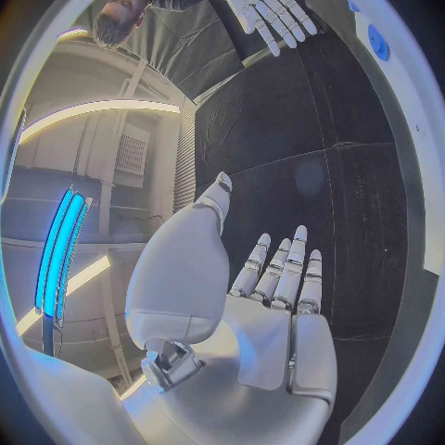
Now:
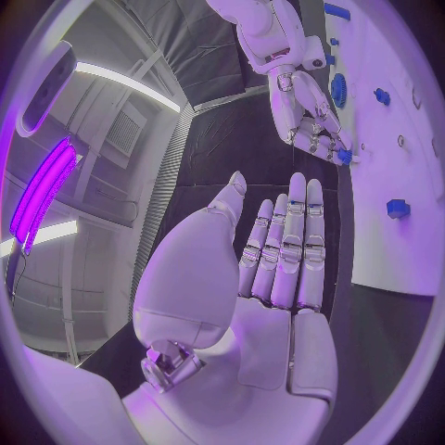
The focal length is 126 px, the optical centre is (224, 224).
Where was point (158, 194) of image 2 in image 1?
[180, 200]
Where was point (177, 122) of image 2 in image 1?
[180, 123]
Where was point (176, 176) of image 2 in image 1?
[194, 177]
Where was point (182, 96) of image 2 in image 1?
[178, 95]
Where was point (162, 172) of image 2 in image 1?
[179, 178]
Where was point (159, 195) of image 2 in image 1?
[181, 201]
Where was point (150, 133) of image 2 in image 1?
[157, 144]
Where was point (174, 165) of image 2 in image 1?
[189, 166]
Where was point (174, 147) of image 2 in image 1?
[184, 149]
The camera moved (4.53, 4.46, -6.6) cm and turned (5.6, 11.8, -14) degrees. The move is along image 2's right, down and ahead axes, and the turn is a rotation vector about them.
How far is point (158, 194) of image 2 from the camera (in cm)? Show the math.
Same point in image 1: (180, 200)
Lens distortion: too large to triangulate
Depth by eye ≈ 136.6 cm
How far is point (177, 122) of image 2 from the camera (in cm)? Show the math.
Same point in image 1: (180, 123)
Lens distortion: too large to triangulate
Depth by eye ≈ 158.8 cm
